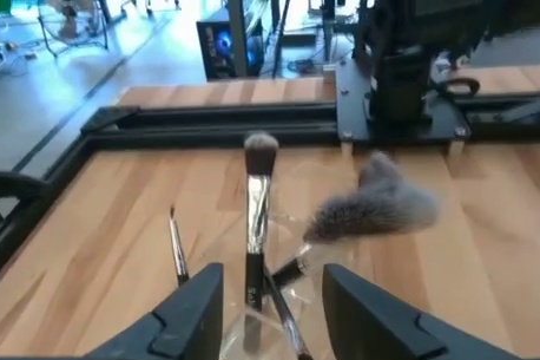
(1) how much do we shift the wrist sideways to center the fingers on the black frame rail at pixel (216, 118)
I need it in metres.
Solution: Around 0.042 m to the left.
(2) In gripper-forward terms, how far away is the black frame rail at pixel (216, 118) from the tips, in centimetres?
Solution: 39.9 cm from the fingertips.
